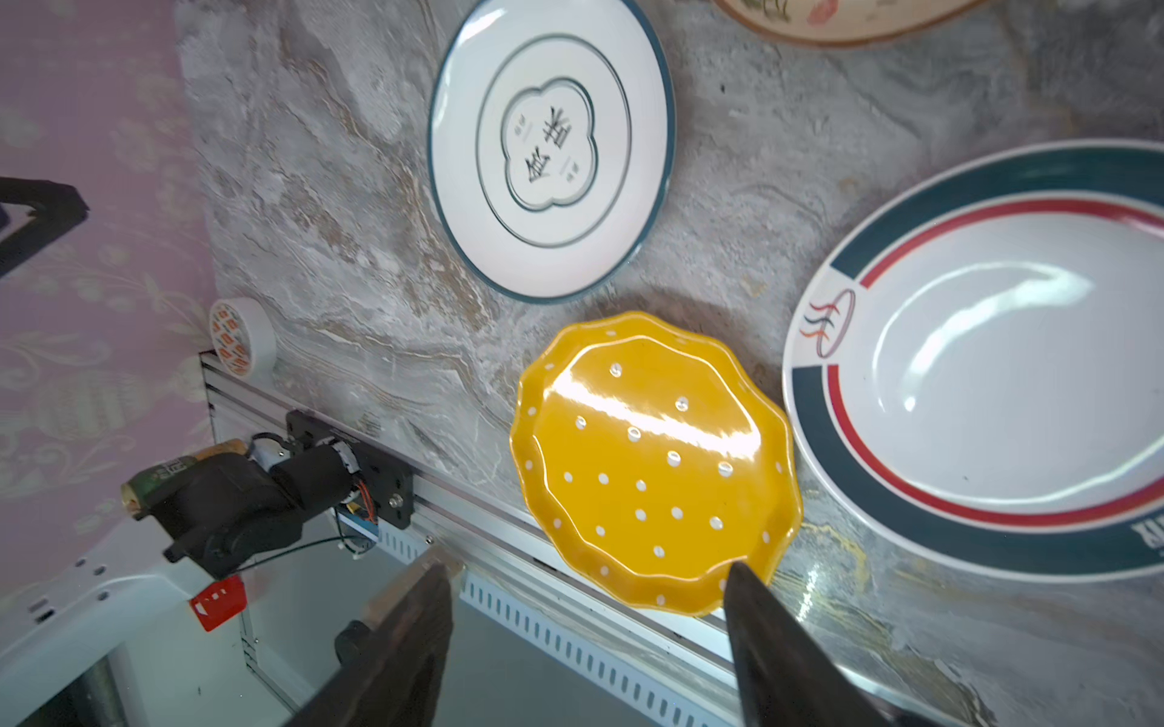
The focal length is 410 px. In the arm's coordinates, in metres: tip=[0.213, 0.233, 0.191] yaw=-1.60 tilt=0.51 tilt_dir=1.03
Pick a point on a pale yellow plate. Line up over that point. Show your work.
Pale yellow plate: pixel (652, 443)
Spot straight below the gripper: (712, 386)
Offset right in the picture: about -0.038 m
Offset up in the picture: about -0.044 m
Picture right, in the arm's axes = (cos(yaw), sin(yaw)) = (cos(-1.60), sin(-1.60)) = (-0.029, -1.000)
Picture up, in the arm's axes = (-sin(yaw), cos(yaw)) = (1.000, -0.029)
Move = offset right * picture right + offset up * picture up = -0.038 * (-0.029, -1.000) + (-0.044) * (1.000, -0.029) = (-0.043, 0.039) m
New position = tip + move = (0.213, 0.233) + (-0.043, 0.039) = (0.170, 0.272) m
Distance to move = sqrt((-0.043)^2 + 0.039^2) = 0.058 m
Already lined up (within 0.02 m)? 0.058 >= 0.02, so no
